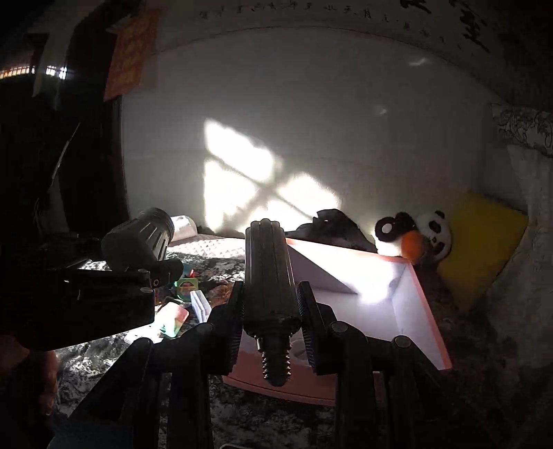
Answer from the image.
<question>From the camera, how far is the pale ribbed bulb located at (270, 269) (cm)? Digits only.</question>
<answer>11.7</answer>
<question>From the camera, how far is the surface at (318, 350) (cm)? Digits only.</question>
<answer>7.0</answer>
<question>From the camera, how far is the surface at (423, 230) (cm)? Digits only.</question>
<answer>54.3</answer>
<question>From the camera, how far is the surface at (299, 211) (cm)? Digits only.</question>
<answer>77.2</answer>
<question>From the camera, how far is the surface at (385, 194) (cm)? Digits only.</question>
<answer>68.1</answer>
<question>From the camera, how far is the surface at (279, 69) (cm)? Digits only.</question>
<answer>57.7</answer>
